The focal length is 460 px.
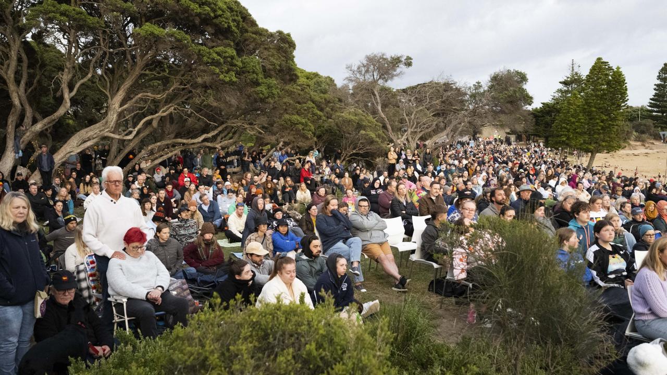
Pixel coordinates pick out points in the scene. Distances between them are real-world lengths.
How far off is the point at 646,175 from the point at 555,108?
1893 cm

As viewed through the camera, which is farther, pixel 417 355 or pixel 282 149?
pixel 282 149

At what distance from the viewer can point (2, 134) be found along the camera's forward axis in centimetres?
1703

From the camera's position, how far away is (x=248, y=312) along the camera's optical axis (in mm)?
2332

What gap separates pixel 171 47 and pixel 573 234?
14.0 metres

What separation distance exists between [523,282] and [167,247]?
443 centimetres

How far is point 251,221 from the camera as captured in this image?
768 centimetres

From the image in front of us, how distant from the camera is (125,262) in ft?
13.3

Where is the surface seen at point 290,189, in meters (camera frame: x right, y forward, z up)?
(-1.26, 13.53, -0.05)

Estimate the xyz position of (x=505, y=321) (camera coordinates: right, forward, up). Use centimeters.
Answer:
(131, 353, -102)

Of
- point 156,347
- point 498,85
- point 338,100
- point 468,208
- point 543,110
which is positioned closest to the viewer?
point 156,347

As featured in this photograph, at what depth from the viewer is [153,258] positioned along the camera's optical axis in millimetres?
4277

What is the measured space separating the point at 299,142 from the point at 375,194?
945 centimetres

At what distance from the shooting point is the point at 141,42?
14.8 meters

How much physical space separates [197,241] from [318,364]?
466cm

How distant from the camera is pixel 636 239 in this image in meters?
7.58

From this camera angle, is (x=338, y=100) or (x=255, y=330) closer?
(x=255, y=330)

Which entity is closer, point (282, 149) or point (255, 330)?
point (255, 330)

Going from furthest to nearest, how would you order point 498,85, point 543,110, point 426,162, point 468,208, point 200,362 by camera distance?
point 543,110
point 498,85
point 426,162
point 468,208
point 200,362

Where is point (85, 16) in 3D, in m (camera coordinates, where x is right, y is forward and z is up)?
(-7.10, 13.24, 4.91)

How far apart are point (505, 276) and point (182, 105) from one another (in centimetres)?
1766

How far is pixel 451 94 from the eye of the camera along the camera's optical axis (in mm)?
35781

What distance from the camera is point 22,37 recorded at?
13789 millimetres
